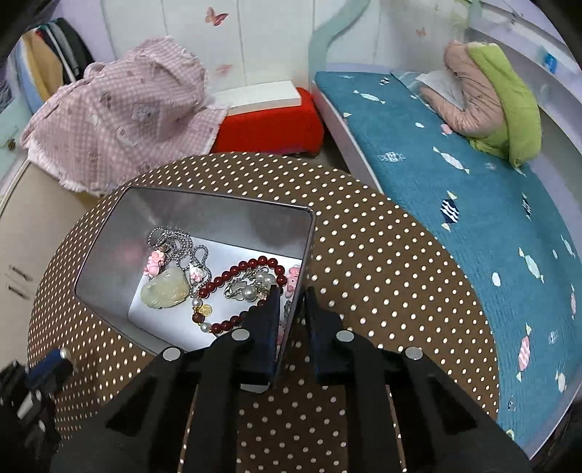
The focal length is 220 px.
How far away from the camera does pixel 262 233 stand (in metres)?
0.152

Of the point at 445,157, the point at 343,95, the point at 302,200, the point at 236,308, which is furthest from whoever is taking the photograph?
the point at 343,95

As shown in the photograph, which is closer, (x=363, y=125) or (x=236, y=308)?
(x=236, y=308)

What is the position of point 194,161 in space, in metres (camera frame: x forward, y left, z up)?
(0.246, 0.119, 0.093)

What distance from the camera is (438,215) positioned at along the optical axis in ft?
1.735

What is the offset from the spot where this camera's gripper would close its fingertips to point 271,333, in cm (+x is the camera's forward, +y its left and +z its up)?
(-4.7, 0.9, -0.2)

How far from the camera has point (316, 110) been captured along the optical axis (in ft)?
3.684

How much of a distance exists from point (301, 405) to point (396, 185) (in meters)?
0.616

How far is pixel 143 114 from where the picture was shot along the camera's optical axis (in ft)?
1.946

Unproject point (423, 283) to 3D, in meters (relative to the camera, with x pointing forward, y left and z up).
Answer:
(0.158, -0.109, -0.039)

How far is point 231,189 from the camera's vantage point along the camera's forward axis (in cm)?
21.8

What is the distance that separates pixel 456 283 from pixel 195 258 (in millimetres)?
225

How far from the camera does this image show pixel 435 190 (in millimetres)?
578

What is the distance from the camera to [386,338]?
13.9 cm

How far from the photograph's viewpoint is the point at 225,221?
5.88 inches

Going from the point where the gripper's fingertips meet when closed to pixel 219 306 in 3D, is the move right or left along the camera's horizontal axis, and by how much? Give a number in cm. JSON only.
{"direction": "left", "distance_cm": 5.4}

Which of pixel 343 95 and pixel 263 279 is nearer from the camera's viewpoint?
pixel 263 279

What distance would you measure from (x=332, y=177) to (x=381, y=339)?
157 millimetres

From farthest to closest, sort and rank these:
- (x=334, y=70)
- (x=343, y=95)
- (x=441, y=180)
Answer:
(x=334, y=70)
(x=343, y=95)
(x=441, y=180)

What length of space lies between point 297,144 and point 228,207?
1135mm

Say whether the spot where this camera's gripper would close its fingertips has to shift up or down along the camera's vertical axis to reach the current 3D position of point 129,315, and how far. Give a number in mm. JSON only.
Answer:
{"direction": "down", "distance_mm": 32}

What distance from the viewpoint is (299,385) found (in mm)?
127

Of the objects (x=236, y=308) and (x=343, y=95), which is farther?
(x=343, y=95)

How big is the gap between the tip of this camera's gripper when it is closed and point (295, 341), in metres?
0.038

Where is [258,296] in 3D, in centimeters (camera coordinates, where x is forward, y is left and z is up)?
(15.7, 2.3, -4.3)

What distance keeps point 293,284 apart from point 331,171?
0.128 meters

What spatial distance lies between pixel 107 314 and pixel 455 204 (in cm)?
78.9
